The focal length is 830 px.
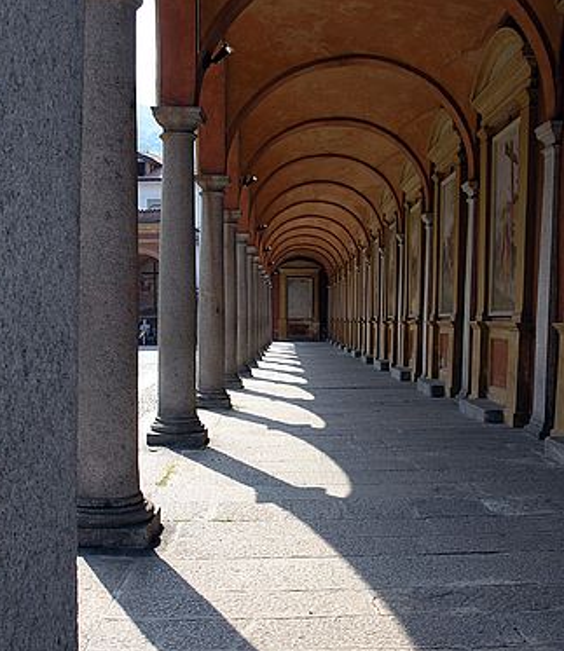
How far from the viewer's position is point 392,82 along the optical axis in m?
15.6

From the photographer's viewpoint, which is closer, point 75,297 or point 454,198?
point 75,297

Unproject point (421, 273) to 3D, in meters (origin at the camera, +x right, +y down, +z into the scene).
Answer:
(3.01, -1.12, 17.67)

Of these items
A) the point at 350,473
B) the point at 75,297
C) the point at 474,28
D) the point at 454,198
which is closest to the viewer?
the point at 75,297

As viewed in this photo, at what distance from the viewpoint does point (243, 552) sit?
182 inches

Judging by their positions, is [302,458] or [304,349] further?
[304,349]

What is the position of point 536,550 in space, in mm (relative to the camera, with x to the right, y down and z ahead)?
(1442, 1274, 4512)

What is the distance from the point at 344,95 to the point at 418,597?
14.1 m

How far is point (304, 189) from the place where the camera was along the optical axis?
28.4 metres

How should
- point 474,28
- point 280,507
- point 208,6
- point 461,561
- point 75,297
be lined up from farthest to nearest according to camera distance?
point 474,28 > point 208,6 > point 280,507 > point 461,561 > point 75,297

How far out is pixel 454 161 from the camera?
14.4m

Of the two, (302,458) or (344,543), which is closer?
(344,543)

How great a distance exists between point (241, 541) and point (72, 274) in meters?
3.63

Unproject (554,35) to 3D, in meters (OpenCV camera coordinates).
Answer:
(3.00, -3.18, 9.10)

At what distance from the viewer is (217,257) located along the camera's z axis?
10838 mm

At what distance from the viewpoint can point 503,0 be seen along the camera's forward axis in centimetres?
938

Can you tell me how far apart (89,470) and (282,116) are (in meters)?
13.7

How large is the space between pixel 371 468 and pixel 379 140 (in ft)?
46.2

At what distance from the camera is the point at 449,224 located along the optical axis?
15.3 m

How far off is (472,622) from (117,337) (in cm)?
247

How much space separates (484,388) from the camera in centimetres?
1205

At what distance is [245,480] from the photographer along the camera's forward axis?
21.9ft

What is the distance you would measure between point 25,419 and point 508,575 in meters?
3.38
